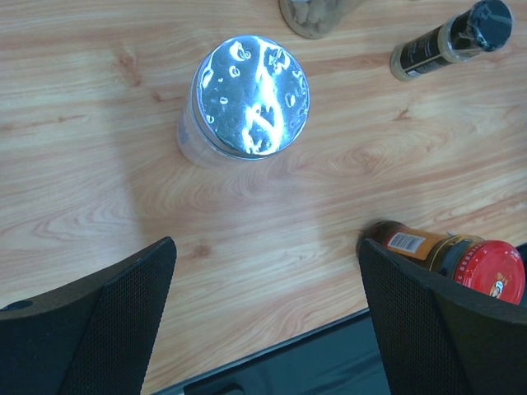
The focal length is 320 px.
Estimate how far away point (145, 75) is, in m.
0.270
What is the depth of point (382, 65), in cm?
34.6
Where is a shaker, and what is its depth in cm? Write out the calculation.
Pixel: (245, 110)
Endpoints: (190, 88), (304, 124)
Span in pixels = √((304 - 190)² + (124 - 88)²) = 120 px
True span ≈ 5.6 cm
Distance = focal length × true span / span in pixels = 320 × 5.6 / 120 = 14.9 cm
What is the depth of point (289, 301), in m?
0.330
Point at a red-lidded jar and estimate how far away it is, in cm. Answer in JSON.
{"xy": [487, 267], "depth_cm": 22.8}
